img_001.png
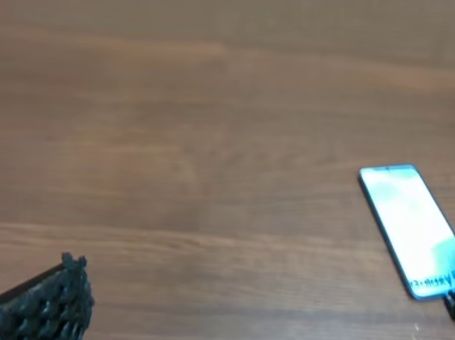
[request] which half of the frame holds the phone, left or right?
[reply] right
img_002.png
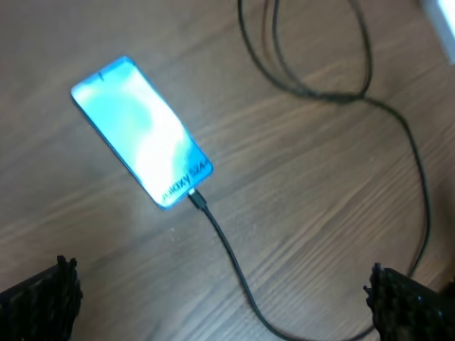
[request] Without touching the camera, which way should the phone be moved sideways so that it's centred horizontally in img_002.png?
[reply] right
